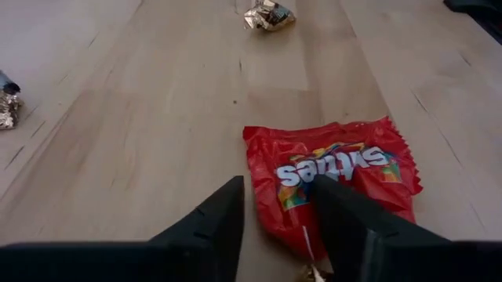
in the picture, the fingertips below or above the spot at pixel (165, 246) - Above
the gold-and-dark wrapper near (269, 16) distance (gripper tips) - 14.3 cm
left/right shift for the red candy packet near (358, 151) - Right by 3.4 cm
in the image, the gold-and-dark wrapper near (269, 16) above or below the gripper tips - Above
